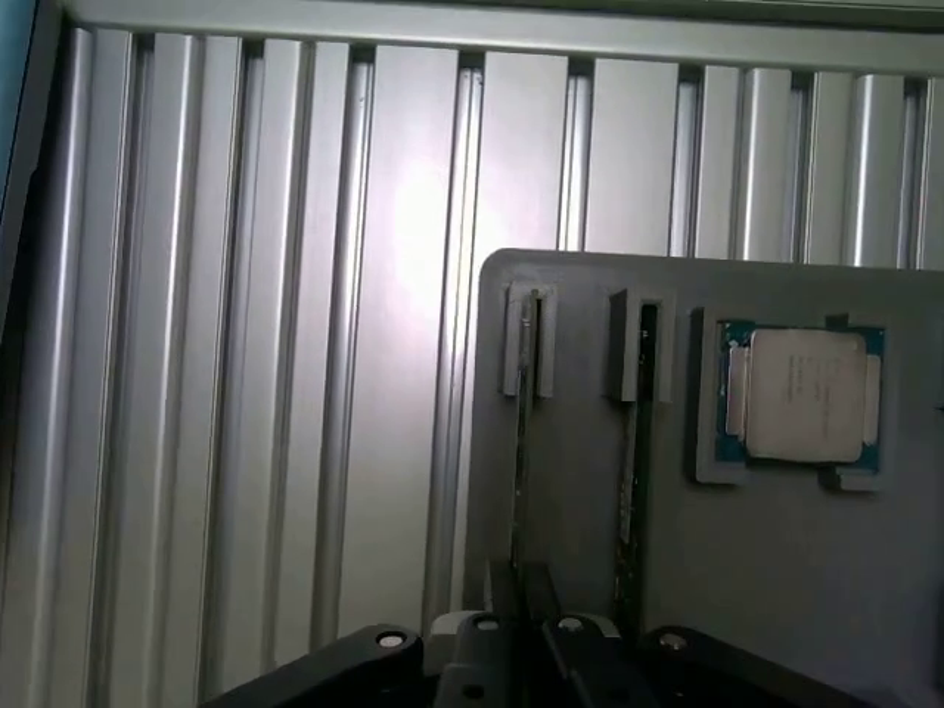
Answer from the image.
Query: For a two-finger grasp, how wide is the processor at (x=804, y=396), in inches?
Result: About 2.0 inches.
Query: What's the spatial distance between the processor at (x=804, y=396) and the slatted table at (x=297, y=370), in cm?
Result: About 17.1 centimetres.
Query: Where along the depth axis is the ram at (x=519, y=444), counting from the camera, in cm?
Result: About 19.3 centimetres.
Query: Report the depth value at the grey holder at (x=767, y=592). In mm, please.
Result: About 196 millimetres.
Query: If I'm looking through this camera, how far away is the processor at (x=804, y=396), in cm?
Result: About 18.4 centimetres.
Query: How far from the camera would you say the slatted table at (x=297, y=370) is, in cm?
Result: About 20.9 centimetres.
